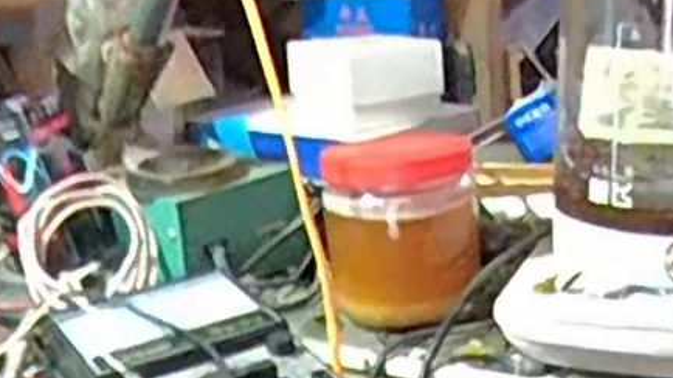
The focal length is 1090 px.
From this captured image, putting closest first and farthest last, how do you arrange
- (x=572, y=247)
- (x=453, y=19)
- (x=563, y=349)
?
1. (x=563, y=349)
2. (x=572, y=247)
3. (x=453, y=19)

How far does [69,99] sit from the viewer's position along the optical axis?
86.4 centimetres

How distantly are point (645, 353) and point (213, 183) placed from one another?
332mm

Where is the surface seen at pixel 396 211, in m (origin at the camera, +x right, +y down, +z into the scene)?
(0.035, 0.013, 0.637)

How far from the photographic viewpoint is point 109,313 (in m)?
0.607

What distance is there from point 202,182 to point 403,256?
0.182 meters

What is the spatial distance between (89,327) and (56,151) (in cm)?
18.2

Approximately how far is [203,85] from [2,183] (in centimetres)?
21.4

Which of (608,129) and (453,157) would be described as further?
(608,129)

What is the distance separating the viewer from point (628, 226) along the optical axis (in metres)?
0.591

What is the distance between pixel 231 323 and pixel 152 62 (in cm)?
20.8

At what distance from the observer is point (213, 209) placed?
78.7cm

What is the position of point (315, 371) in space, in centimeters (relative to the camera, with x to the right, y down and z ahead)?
(-1.1, 9.3, 55.3)

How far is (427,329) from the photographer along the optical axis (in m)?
0.625

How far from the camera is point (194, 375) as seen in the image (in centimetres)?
54.3

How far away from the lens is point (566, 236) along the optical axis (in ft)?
2.088

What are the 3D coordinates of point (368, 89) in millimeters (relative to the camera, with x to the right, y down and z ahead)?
(25, -75, 834)

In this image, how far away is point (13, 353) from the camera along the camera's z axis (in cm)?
58.8

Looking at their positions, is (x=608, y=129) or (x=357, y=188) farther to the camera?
(x=608, y=129)

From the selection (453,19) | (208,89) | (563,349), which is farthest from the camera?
(453,19)

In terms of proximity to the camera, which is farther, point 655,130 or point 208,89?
point 208,89

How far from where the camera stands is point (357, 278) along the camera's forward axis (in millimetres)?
660

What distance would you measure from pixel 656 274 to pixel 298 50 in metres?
0.402
